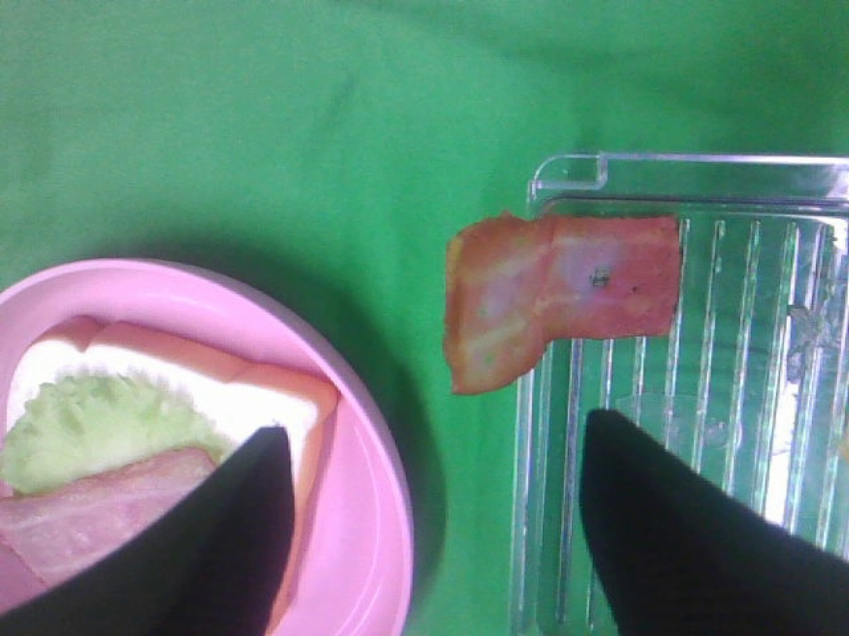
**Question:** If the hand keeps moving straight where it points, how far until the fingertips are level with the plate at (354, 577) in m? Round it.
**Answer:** Around 0.11 m

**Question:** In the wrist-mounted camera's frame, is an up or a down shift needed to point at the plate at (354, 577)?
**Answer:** Down

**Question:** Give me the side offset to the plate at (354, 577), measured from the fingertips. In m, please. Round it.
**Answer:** Left: 0.03 m

